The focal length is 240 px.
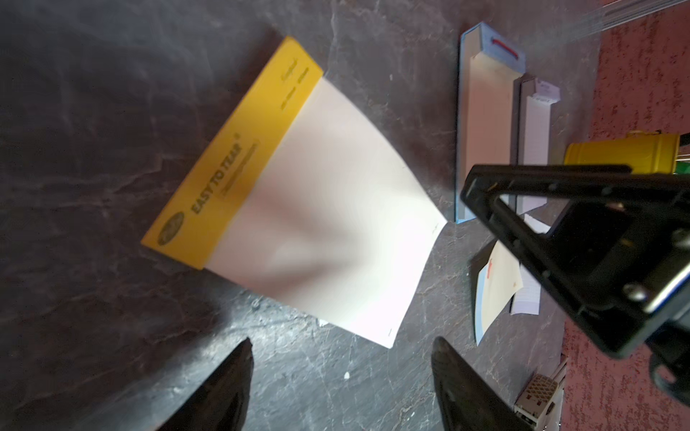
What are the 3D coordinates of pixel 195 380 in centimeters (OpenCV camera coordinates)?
(-6.2, 6.6, 10.2)

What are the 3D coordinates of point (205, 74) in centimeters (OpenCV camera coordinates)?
(-5.4, -5.2, 9.6)

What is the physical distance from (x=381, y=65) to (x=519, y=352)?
0.42m

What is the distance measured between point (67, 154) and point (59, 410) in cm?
7.8

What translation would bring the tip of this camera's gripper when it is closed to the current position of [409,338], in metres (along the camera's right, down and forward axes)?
(0.053, 0.042, 0.096)

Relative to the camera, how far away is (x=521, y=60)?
23.2 centimetres

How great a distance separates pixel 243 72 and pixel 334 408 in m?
0.18

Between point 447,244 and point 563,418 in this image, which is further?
point 563,418

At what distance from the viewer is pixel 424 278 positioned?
197 millimetres

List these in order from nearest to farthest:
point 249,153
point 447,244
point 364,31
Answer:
point 249,153 < point 364,31 < point 447,244

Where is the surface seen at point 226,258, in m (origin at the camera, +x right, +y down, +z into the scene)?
(-0.045, 0.016, 0.094)

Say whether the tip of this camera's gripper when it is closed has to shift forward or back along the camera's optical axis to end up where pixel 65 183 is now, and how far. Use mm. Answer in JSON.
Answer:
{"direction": "back", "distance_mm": 20}

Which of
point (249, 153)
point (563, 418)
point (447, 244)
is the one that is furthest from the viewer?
point (563, 418)

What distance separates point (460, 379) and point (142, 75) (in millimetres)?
140

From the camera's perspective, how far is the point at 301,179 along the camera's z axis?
0.368 feet

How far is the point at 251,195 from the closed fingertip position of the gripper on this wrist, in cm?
6.8

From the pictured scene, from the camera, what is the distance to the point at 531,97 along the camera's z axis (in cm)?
28.2

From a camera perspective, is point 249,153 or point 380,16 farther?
point 380,16

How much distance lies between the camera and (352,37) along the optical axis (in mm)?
136

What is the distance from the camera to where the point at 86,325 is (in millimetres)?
81

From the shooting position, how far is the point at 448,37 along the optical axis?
190 mm

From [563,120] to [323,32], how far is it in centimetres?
46.6

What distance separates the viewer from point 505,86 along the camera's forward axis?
23.4cm

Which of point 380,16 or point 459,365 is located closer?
point 459,365

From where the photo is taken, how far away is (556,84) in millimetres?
364

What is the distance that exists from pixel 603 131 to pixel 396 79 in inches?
26.81

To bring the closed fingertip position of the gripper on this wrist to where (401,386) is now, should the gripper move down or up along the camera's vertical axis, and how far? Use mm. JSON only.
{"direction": "down", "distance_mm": 77}
